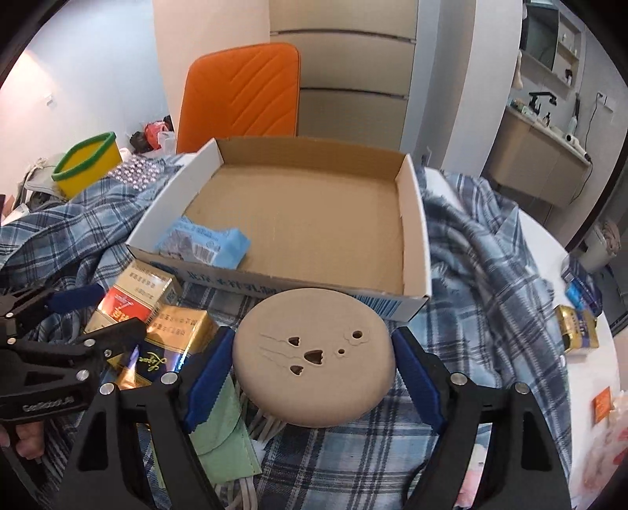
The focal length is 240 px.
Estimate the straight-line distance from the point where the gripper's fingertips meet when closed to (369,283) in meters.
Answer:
0.07

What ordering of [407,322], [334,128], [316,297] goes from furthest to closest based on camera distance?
[334,128], [407,322], [316,297]

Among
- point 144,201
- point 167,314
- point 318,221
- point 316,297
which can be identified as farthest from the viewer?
point 144,201

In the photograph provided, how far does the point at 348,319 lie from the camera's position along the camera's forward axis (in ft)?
0.36

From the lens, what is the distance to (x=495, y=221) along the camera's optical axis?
228mm

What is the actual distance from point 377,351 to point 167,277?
15.8cm

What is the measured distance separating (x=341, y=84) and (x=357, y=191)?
0.73 m

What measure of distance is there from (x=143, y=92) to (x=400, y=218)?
3367 millimetres

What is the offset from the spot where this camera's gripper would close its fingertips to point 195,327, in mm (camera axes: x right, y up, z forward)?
(-73, -2, 1)

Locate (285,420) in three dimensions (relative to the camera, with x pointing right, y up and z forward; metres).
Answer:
(-0.012, -0.064, 0.084)

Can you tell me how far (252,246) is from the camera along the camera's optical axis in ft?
0.68

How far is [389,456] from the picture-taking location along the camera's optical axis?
109 mm

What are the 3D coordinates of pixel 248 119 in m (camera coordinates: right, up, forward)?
(-0.150, 0.332, 0.466)

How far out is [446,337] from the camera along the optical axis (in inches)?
6.03

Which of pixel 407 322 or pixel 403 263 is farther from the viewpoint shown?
pixel 403 263

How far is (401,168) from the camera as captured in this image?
0.800 feet

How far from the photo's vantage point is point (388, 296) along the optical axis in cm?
13.8

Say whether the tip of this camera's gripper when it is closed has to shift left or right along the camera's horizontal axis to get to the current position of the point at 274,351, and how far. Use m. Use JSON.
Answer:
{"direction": "left", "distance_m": 0.018}

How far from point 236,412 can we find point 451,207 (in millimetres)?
245

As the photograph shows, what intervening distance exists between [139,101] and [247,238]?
3.26m

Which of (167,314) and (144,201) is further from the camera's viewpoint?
(144,201)

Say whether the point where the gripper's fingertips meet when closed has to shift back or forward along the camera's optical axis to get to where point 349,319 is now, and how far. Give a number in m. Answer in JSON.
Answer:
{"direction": "back", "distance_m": 0.018}

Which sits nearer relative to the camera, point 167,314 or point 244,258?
point 167,314

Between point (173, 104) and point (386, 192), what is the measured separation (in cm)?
172.8

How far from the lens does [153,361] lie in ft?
0.38

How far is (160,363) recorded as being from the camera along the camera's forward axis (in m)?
0.11

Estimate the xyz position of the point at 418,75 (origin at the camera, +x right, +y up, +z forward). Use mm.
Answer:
(587, 1065, 948)
